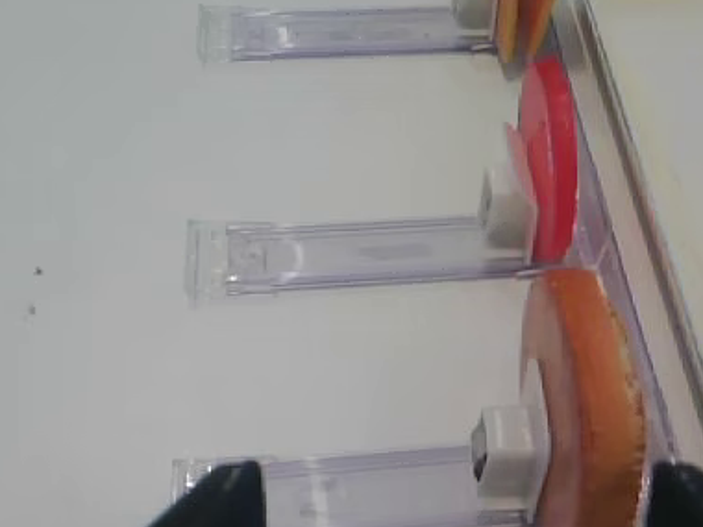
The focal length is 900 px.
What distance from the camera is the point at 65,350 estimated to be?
0.375 m

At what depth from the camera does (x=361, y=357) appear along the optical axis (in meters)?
0.367

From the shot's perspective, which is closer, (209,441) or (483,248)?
(209,441)

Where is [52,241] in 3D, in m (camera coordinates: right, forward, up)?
(-0.128, 0.410, 0.009)

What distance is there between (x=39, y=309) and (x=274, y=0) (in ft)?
0.727

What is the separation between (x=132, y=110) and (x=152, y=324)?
129 millimetres

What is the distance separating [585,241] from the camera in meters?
0.395

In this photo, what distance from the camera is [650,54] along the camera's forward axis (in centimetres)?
47.7

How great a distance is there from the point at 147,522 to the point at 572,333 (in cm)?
16.9

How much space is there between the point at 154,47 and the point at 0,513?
0.832ft

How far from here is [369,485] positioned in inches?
13.12

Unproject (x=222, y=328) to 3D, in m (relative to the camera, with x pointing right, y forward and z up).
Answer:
(-0.052, 0.378, -0.027)

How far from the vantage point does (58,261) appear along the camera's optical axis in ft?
1.320

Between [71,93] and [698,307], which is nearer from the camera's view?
[698,307]

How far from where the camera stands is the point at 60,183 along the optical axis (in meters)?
0.430

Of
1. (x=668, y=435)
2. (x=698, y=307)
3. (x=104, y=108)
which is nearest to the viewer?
(x=668, y=435)

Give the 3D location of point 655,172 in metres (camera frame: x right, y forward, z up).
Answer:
(0.146, 0.424, 0.044)

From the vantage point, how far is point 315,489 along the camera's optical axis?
1.094 feet

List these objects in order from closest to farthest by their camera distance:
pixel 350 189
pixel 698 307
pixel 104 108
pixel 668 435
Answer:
pixel 668 435 → pixel 698 307 → pixel 350 189 → pixel 104 108

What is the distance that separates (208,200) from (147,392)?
0.100 m

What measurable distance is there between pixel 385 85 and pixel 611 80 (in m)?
0.114

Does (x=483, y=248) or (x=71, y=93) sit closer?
(x=483, y=248)

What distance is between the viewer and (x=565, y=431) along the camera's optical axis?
0.260m
